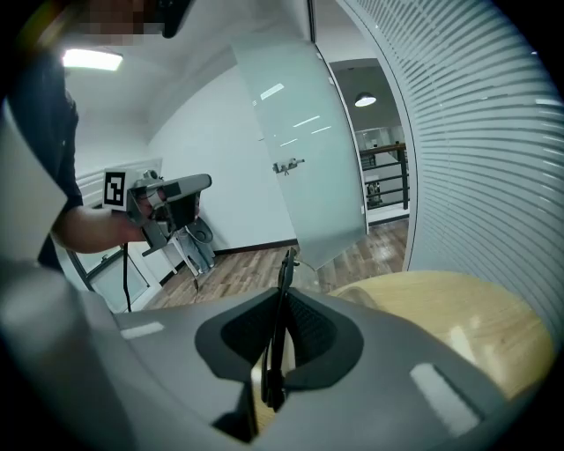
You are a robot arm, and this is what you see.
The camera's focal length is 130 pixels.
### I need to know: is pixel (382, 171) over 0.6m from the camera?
yes

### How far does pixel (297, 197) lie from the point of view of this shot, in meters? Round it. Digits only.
1.03

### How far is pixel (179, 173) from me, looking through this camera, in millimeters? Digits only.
1851

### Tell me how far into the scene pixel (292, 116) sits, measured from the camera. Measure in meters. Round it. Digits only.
0.87

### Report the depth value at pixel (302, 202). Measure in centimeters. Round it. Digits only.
105

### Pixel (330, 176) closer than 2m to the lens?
yes

